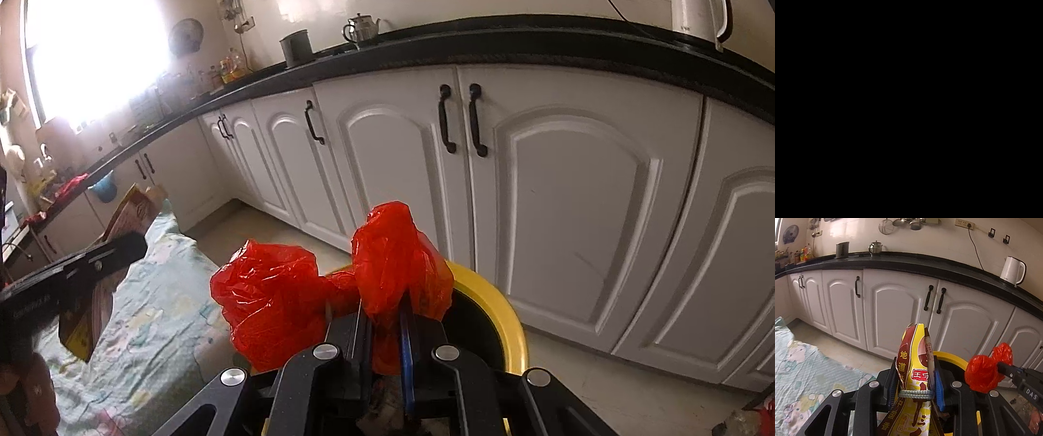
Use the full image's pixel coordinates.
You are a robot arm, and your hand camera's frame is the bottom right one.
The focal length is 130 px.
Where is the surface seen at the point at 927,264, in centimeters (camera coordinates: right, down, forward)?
(8.1, -27.7, 50.2)

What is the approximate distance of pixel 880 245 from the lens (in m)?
0.91

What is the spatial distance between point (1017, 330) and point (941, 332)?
431 mm

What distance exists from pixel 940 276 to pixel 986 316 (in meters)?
0.28

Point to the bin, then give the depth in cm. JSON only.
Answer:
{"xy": [954, 362], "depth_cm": 37.3}

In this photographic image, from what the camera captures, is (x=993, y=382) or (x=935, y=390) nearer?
(x=935, y=390)

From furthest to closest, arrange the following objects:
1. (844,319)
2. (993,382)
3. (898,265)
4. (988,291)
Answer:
(844,319) → (898,265) → (988,291) → (993,382)

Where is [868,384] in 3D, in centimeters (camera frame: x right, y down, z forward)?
(-2.8, 3.8, 7.5)

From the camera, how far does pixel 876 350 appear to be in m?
0.87

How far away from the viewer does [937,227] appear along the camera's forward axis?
0.77m

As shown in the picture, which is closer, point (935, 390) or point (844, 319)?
point (935, 390)

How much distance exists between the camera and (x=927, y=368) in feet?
0.30

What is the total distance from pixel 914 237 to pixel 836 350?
3.960ft

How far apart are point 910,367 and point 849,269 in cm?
70.4

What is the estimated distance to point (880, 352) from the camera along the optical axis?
2.850 feet

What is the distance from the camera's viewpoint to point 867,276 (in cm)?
59.3

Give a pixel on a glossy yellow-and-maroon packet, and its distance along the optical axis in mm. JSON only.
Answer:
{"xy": [916, 415], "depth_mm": 71}

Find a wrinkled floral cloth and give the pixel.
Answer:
[792,375]

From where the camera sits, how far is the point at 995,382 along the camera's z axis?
0.441 ft

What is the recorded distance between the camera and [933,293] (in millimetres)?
539
